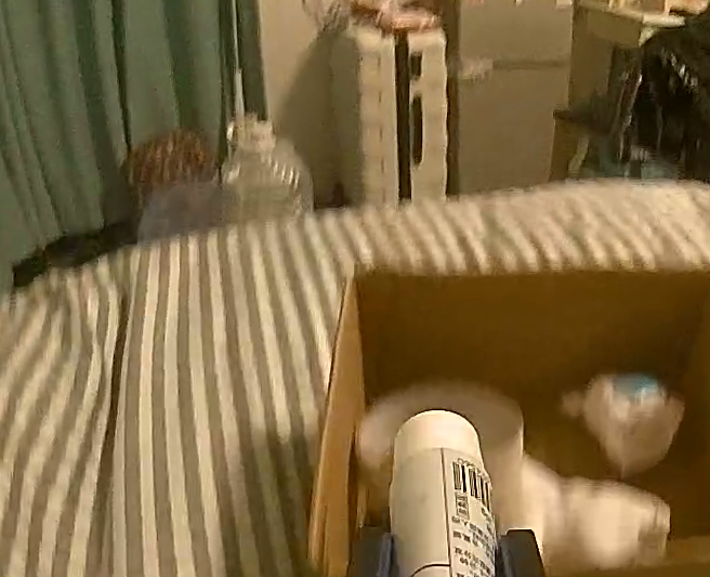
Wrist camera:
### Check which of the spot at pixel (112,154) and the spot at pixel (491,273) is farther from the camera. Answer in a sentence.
Of the spot at pixel (112,154) and the spot at pixel (491,273), the one with the larger depth is the spot at pixel (112,154).

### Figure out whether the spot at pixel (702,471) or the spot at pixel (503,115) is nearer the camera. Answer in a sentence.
Looking at the spot at pixel (503,115) and the spot at pixel (702,471), the camera sits closer to the spot at pixel (702,471).

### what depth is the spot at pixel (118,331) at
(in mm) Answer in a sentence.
The distance between the lens and the spot at pixel (118,331) is 487 mm.

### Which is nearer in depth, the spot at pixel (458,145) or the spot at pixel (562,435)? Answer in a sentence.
Comparing the spot at pixel (458,145) and the spot at pixel (562,435), the smaller distance from the camera belongs to the spot at pixel (562,435).

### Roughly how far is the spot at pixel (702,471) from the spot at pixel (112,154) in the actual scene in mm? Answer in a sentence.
distance from the spot at pixel (702,471) to the spot at pixel (112,154) is roughly 2231 mm

